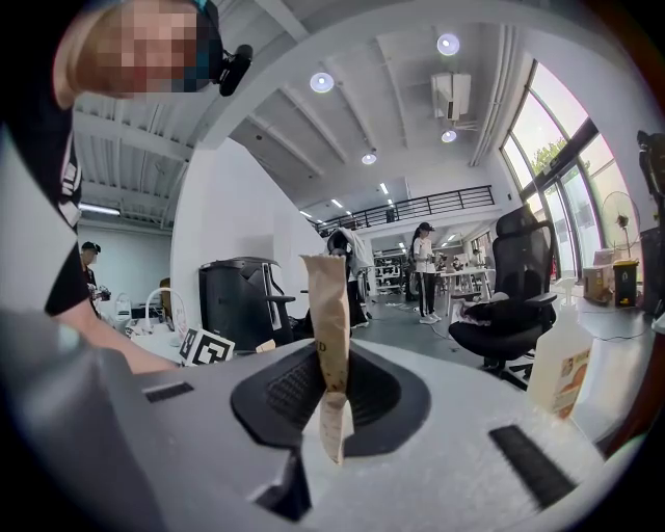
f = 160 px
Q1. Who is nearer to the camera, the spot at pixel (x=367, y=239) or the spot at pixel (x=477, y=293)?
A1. the spot at pixel (x=477, y=293)

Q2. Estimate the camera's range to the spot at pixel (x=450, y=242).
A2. 19.0 feet

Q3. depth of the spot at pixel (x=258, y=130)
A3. 13.0 feet

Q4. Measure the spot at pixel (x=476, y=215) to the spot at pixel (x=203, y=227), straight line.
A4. 21.4 feet

